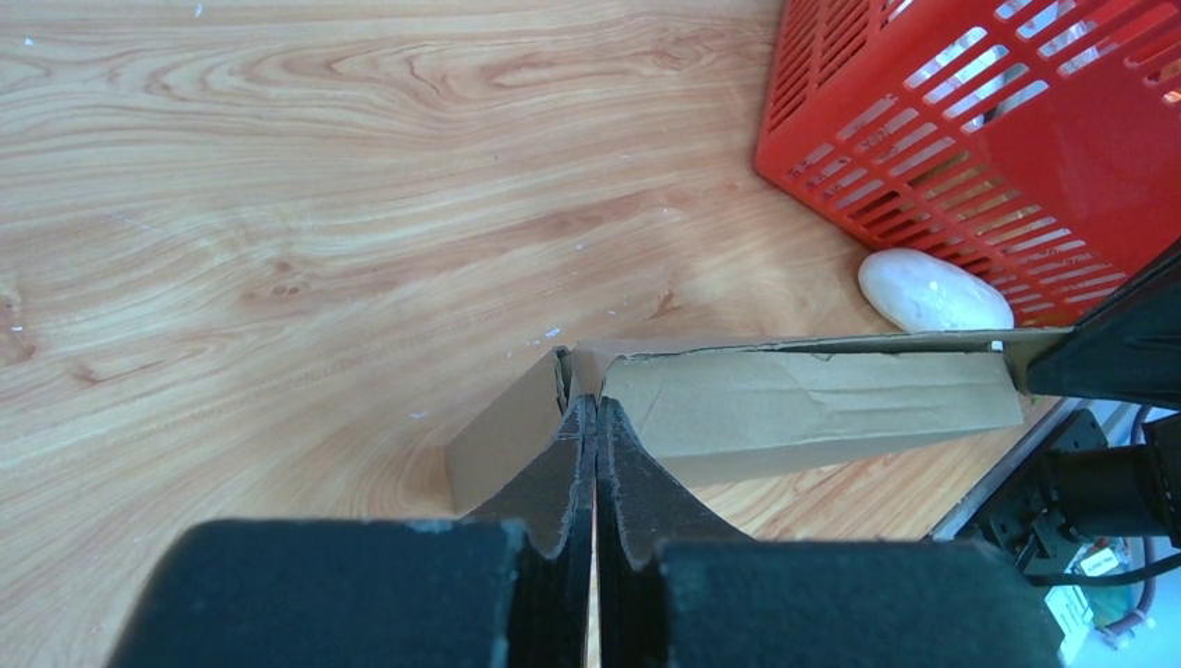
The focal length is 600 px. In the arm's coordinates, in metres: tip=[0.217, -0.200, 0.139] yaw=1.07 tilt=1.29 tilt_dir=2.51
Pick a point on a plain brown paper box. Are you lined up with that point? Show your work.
Plain brown paper box: pixel (748, 409)
Spot straight below the gripper: (495, 461)
Error right in the image ≈ 0.052 m
Error up in the image ≈ 0.007 m
Image right, in the arm's axes = (cos(yaw), sin(yaw)) = (cos(1.07), sin(1.07)) = (0.480, 0.877)
Image up, in the arm's axes = (-sin(yaw), cos(yaw)) = (-0.877, 0.480)
Move = error right × image right + error up × image up = 0.052 × (0.480, 0.877) + 0.007 × (-0.877, 0.480) = (0.019, 0.049) m
New position = tip + move = (0.217, -0.200) + (0.019, 0.049) = (0.236, -0.151) m
Distance to move = √(0.019² + 0.049²) = 0.053 m
Lined up (within 0.02 m)? 0.053 ≥ 0.02, so no
